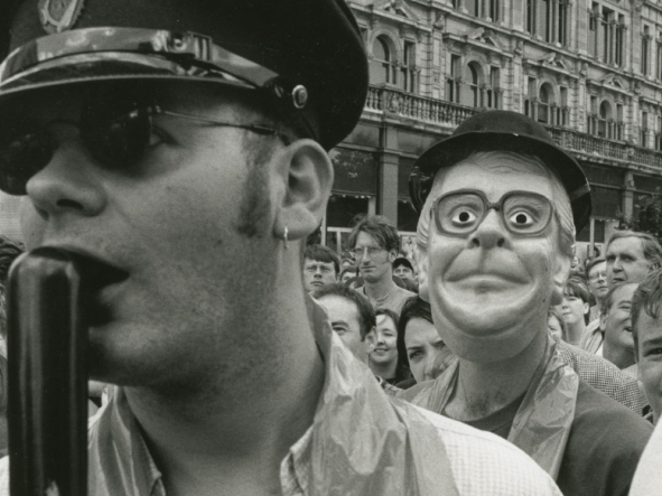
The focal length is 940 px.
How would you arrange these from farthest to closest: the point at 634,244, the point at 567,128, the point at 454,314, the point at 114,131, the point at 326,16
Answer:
the point at 567,128, the point at 634,244, the point at 454,314, the point at 326,16, the point at 114,131

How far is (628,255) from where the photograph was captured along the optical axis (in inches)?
244

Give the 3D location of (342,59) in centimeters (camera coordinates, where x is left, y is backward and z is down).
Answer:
(-2, -142, -28)

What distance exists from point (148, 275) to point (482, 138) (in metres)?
1.36

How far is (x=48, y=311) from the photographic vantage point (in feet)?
3.43

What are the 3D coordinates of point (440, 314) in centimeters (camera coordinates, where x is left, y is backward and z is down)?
(-27, -232, 16)

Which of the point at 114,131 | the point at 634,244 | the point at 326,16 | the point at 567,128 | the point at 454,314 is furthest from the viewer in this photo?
the point at 567,128

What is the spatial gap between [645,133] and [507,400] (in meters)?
35.1

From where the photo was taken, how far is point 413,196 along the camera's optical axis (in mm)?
2620

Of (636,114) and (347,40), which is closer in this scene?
(347,40)

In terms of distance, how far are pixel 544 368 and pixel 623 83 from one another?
33.1 metres

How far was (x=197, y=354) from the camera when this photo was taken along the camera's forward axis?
121 centimetres

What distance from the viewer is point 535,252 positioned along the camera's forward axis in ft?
7.37

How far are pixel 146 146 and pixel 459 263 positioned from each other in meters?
1.23

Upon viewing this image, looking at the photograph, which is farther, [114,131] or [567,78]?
[567,78]

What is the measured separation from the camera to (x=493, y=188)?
230cm

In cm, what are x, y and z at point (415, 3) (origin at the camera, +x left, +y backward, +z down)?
(-214, -2404, -623)

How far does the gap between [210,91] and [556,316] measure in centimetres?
442

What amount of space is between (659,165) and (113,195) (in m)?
35.5

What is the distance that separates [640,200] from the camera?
105 feet

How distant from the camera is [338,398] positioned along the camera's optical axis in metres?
1.31

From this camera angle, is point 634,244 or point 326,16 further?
point 634,244

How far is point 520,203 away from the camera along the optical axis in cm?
229
